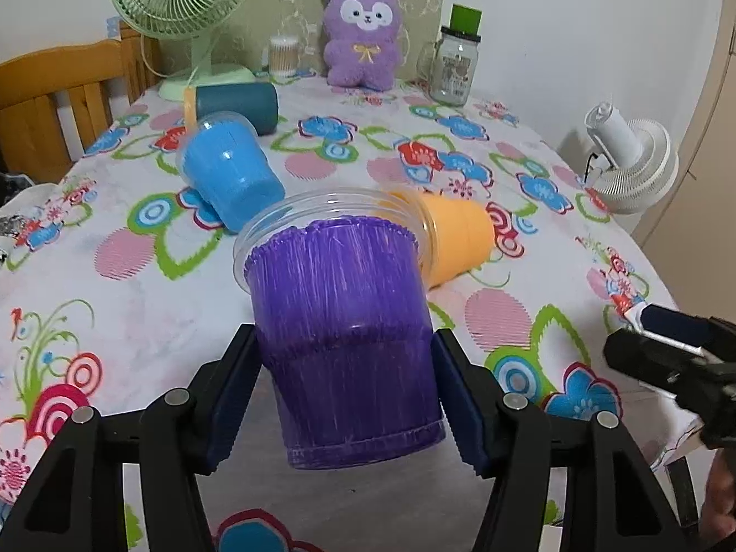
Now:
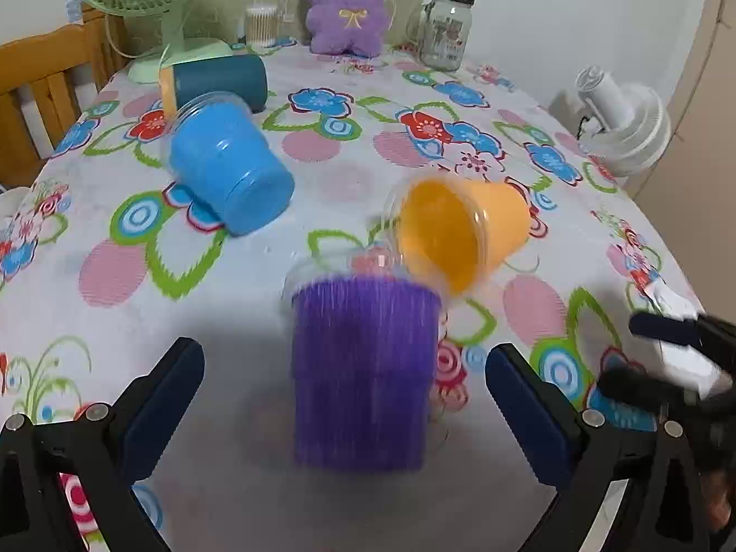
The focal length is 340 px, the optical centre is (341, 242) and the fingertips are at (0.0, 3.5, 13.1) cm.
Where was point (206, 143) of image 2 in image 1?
[212, 153]
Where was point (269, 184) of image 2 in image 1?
[263, 191]
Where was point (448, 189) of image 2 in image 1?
[405, 197]
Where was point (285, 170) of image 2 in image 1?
[277, 180]
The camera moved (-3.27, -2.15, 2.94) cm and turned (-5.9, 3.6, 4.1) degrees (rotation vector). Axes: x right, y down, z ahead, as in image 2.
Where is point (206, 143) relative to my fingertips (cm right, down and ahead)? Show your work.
Same point in image 1: (212, 153)
Lens distortion: significant, but it mostly cancels in the depth
Corrected for the turn = (212, 153) rotated by (5.9, -3.6, -4.1) degrees = (174, 122)
Disparity in x = 174 - 206 = -32 px
Pixels from centre = 174 - 341 = -167 px
Depth = (focal length * move right - pixels from centre * move ahead) / disparity = (340 * (-3.27) - (-167) * 2.94) / (-32) = (-1111.8 - (-490.98)) / (-32) = -620.82 / (-32) = 19.4 cm
Right of the camera ~ -8.4 cm
Down from the camera ~ -6.2 cm
From the fingertips = (right, down, depth) - fingertips = (-8.4, -6.2, 19.4) - (0.0, 3.5, 13.1) = (-8.4, -9.7, 6.3) cm
Would closing now pinch that exact spot? no
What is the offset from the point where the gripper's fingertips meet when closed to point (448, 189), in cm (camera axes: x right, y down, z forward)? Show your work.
Same point in image 1: (405, 197)
Lens distortion: small
Corrected for the turn = (405, 197) rotated by (5.9, -3.6, -4.1) degrees = (379, 158)
Disparity in x = 379 - 448 = -69 px
Pixels from centre = 379 - 341 = 38 px
Depth = (focal length * move right - pixels from centre * move ahead) / disparity = (340 * (-3.27) - 38 * 2.94) / (-69) = (-1111.8 - 111.72) / (-69) = -1223.52 / (-69) = 17.7 cm
Right of the camera ~ 5.8 cm
Down from the camera ~ -2.9 cm
From the fingertips = (right, down, depth) - fingertips = (5.8, -2.9, 17.7) - (0.0, 3.5, 13.1) = (5.8, -6.4, 4.6) cm
Would closing now pinch that exact spot? no
